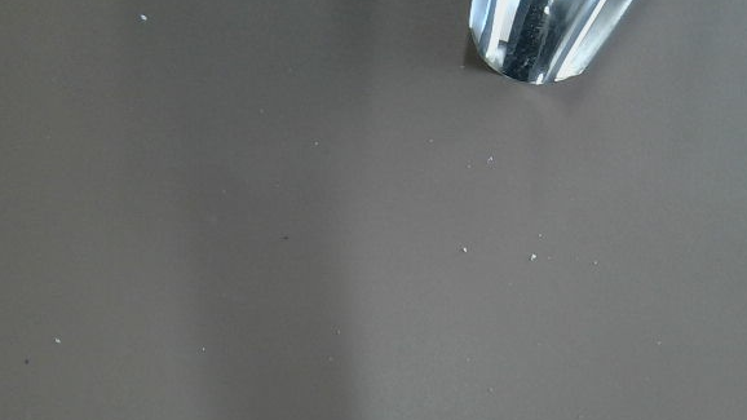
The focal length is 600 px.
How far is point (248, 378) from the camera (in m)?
0.368
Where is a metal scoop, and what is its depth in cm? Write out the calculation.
Pixel: (556, 10)
Opposite edges: (468, 18), (620, 18)
Apparent size = 620 - 468 = 152 px
Physical size ~ 8.1 cm
Depth = focal length * physical size / apparent size = 600 * 8.1 / 152 = 32.0 cm
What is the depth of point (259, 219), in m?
0.355
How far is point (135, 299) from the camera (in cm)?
36.1
